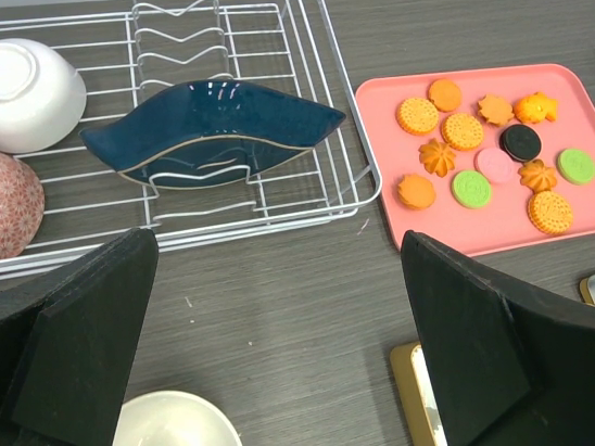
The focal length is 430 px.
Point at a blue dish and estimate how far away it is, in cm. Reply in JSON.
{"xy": [201, 128], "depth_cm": 30.5}
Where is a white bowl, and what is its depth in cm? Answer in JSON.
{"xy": [20, 96], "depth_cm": 36.1}
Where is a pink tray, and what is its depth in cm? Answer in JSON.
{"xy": [495, 228], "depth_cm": 45.4}
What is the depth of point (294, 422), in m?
0.360
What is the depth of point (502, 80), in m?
0.533
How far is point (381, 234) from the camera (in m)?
0.436
